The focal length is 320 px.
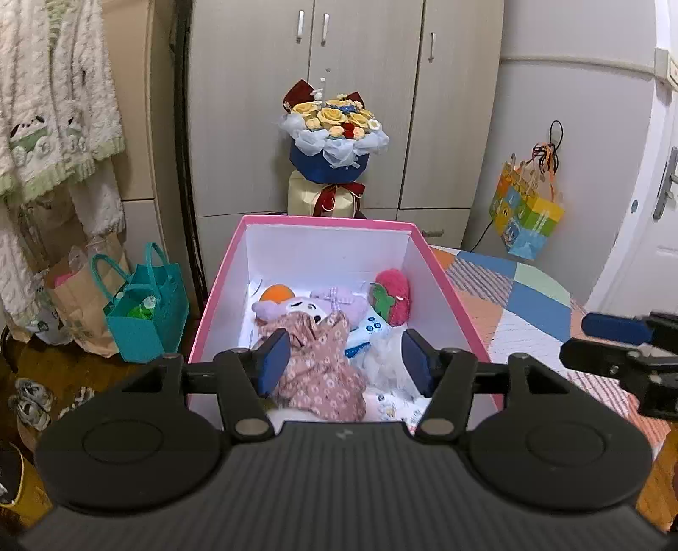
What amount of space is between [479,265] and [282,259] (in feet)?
1.199

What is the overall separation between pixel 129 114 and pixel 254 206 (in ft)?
1.789

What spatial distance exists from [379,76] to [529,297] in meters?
0.763

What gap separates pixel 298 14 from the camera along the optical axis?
0.686 m

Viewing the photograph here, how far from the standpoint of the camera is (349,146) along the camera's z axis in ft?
2.188

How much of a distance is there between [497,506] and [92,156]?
3.393 feet

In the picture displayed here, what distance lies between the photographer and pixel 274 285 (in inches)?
13.99

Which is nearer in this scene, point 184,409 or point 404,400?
point 184,409

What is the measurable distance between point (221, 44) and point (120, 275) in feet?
2.513

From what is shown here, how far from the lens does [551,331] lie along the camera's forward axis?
1.265ft

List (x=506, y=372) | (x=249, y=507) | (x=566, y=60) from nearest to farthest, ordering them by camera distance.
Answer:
(x=249, y=507), (x=506, y=372), (x=566, y=60)

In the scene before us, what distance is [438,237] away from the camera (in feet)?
4.061

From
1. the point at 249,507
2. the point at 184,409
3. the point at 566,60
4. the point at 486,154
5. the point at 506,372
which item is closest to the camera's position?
the point at 249,507

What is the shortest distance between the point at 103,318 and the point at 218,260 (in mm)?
454

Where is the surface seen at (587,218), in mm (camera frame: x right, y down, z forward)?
(663, -114, 662)

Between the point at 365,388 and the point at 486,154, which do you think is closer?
the point at 365,388

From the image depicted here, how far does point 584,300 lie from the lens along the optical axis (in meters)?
0.674

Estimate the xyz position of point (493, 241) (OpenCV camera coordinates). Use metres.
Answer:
(0.583, -0.075, 1.122)

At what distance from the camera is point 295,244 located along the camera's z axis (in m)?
0.363

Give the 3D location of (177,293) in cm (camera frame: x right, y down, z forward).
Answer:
(-52.6, 10.5, 91.3)

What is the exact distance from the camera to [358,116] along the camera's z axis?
696 mm

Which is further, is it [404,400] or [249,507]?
[404,400]

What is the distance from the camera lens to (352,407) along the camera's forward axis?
0.683 ft
